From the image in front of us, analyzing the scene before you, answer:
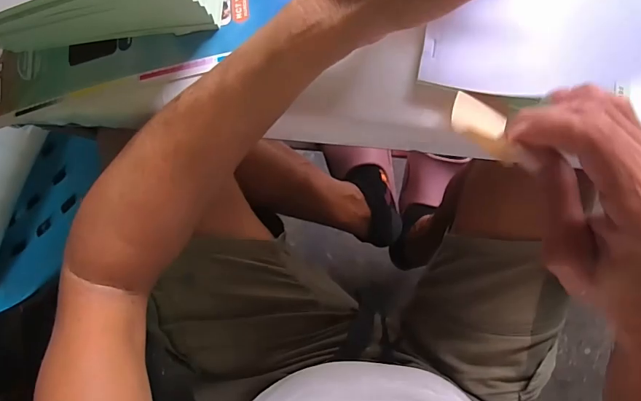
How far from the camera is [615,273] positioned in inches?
6.75

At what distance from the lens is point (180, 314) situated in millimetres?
451

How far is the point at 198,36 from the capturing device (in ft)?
0.929

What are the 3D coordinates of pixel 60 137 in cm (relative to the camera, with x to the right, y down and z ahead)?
(-43.6, -10.5, 65.2)

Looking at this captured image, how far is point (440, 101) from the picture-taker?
0.275 m

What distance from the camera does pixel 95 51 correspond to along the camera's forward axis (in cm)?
28.3

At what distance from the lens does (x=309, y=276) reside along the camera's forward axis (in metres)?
0.544

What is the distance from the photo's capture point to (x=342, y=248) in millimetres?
1046

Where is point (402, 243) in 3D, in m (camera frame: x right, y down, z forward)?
(0.141, 0.073, 0.758)

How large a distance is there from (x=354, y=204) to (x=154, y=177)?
0.448m

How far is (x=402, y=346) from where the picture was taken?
0.476 meters

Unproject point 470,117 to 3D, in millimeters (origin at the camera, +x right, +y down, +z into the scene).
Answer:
(86, -48, 246)

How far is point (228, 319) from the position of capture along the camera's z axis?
0.451 meters
